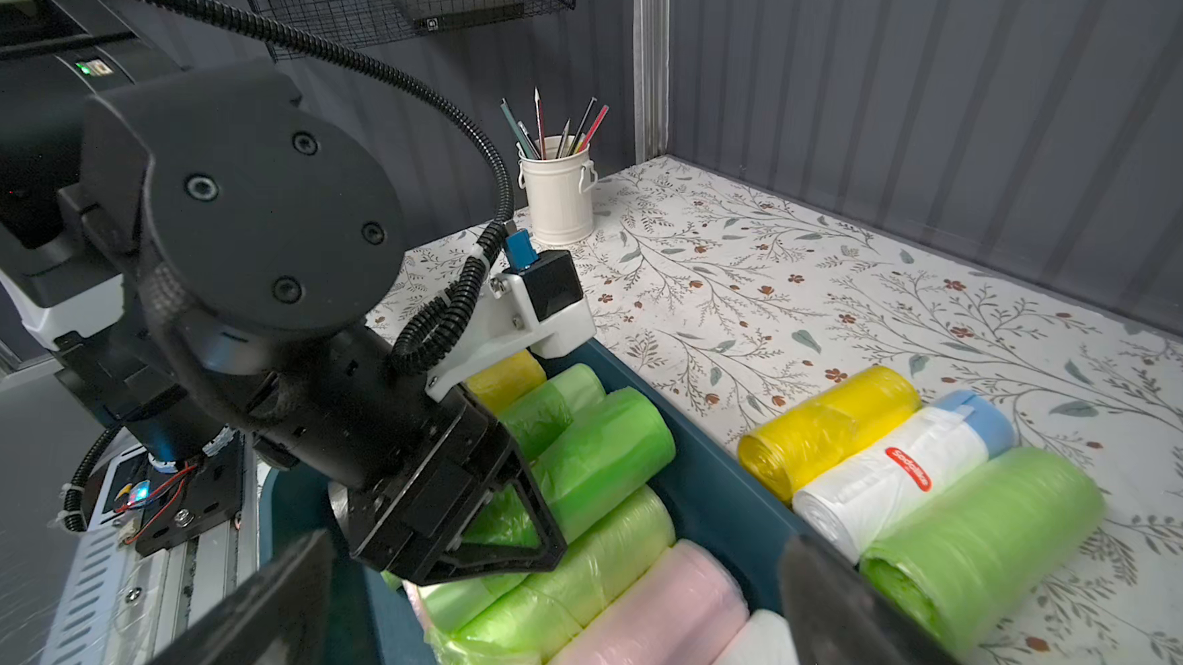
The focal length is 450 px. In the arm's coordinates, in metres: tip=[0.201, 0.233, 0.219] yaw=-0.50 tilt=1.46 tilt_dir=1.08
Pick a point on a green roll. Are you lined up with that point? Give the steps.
Green roll: at (976, 546)
Where the gripper would land if lowered vertically: below the image
Error right in the image ~ 0.201 m
Error up in the image ~ 0.081 m
Image right, in the arm's axes = (cos(yaw), sin(yaw)) = (cos(-0.50), sin(-0.50)) = (0.878, -0.479)
Image up, in the arm's axes = (-sin(yaw), cos(yaw)) = (0.479, 0.878)
Move = error right * image right + error up * image up = 0.201 * (0.878, -0.479) + 0.081 * (0.479, 0.878) = (0.215, -0.025) m
New position = tip + move = (0.201, 0.233) + (0.215, -0.025) = (0.416, 0.208) m
Length of the move = sqrt(0.215**2 + (-0.025)**2) = 0.216 m
Lined up (within 0.02 m)? 0.216 >= 0.02, so no
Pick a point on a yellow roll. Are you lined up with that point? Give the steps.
Yellow roll: at (841, 420)
Where the gripper would land if lowered vertically: below the image
Error right in the image ~ 0.177 m
Error up in the image ~ 0.168 m
Image right, in the arm's axes = (cos(yaw), sin(yaw)) = (cos(-0.50), sin(-0.50)) = (0.878, -0.479)
Image up, in the arm's axes = (-sin(yaw), cos(yaw)) = (0.479, 0.878)
Move = error right * image right + error up * image up = 0.177 * (0.878, -0.479) + 0.168 * (0.479, 0.878) = (0.236, 0.063) m
New position = tip + move = (0.201, 0.233) + (0.236, 0.063) = (0.437, 0.296) m
Length of the move = sqrt(0.236**2 + 0.063**2) = 0.244 m
Lined up (within 0.02 m)? 0.244 >= 0.02, so no
